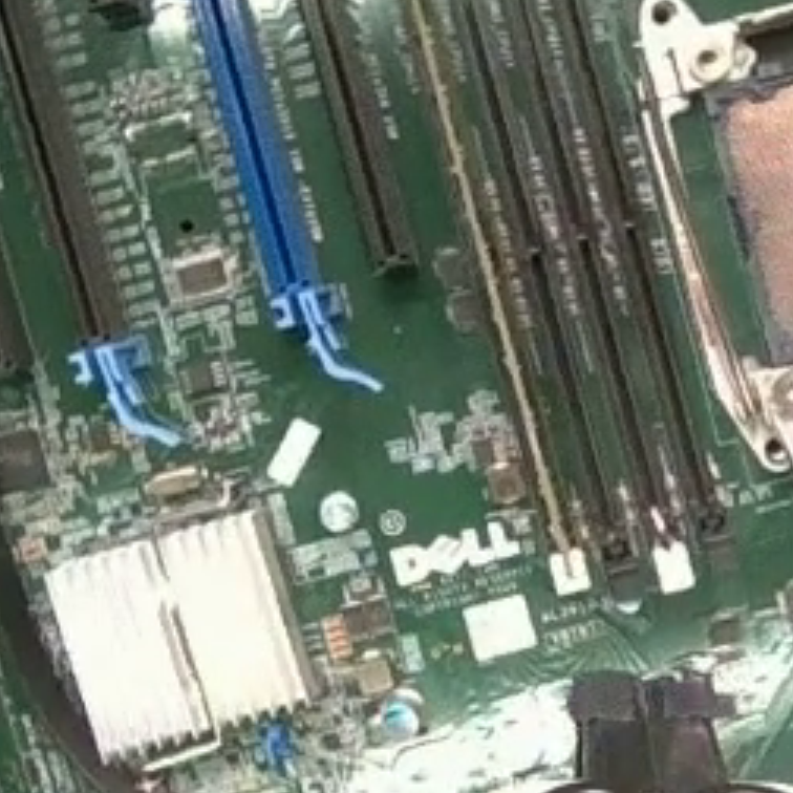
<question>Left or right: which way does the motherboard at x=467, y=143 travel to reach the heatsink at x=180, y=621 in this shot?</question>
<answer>left</answer>
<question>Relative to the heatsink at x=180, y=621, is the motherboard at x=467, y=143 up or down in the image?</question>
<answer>up</answer>
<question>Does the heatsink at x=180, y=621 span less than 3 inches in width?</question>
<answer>Yes.</answer>
